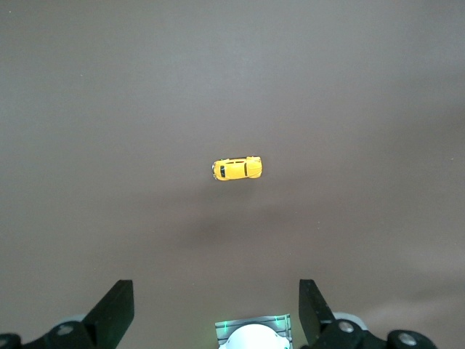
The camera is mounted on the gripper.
how far to the yellow beetle car from the fingertips -> 445mm away.
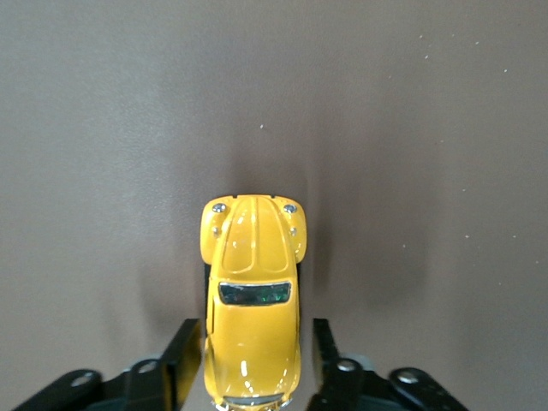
how far to the yellow beetle car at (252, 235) from the fingertips -> 63mm away.
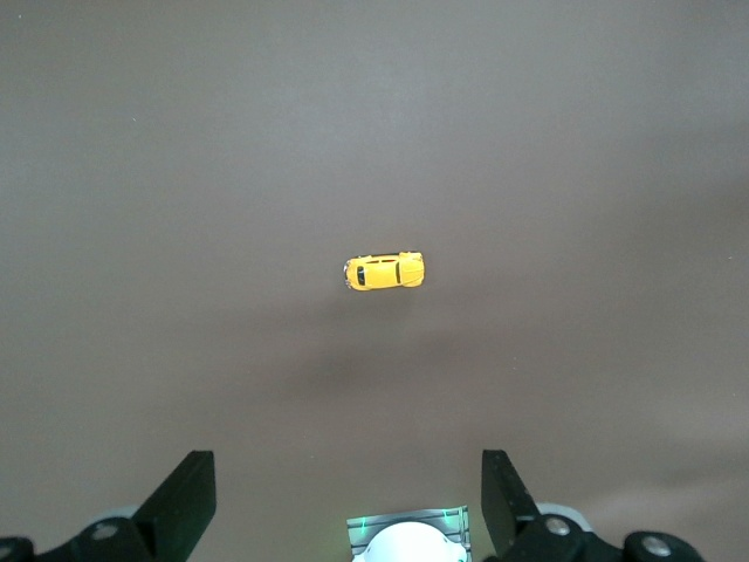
how far to the yellow beetle car from the fingertips -> 445mm away.
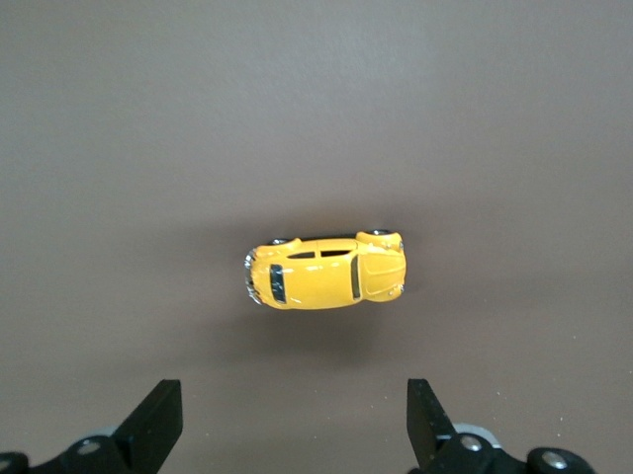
how far to the yellow beetle car from the fingertips -> 87mm away.
